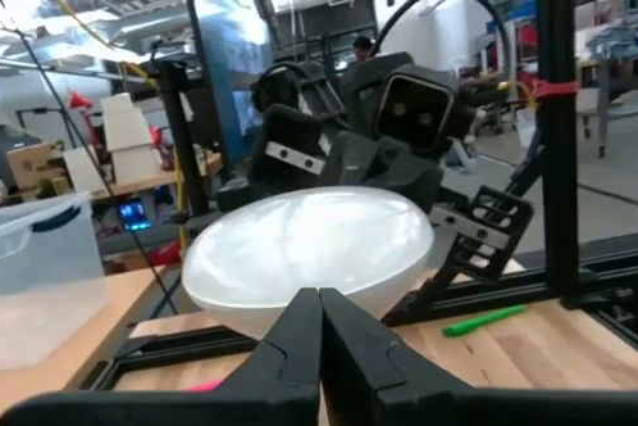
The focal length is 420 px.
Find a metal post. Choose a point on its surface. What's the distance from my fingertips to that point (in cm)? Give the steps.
Where the fingertips would meet: pixel (324, 306), depth ≈ 11.0 cm
Metal post: pixel (171, 72), depth ≈ 98.9 cm
Forward = object depth - fingertip depth = 98.9 - 11.0 = 87.9 cm
Right of the fingertips ≈ -28.7 cm
Down from the fingertips ≈ -40.6 cm
Distance = sqrt(forward^2 + right^2 + down^2) = sqrt(87.9^2 + (-28.7)^2 + (-40.6)^2) = 101.0 cm
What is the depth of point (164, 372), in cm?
65.7
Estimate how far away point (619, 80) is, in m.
3.859
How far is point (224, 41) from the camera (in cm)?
98.2
